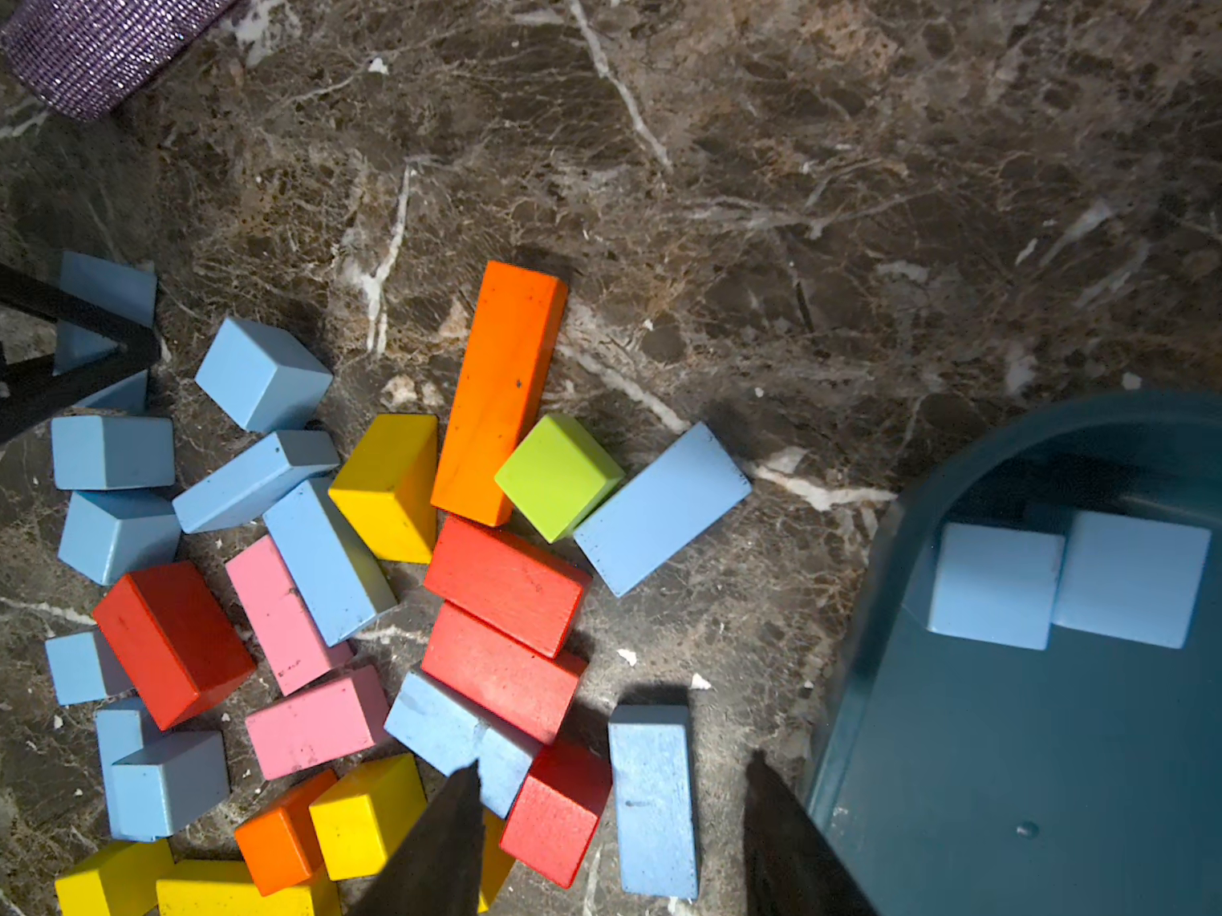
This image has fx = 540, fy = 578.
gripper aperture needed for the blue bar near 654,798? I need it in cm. 2.9 cm
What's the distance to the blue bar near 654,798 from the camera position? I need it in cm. 19.5 cm
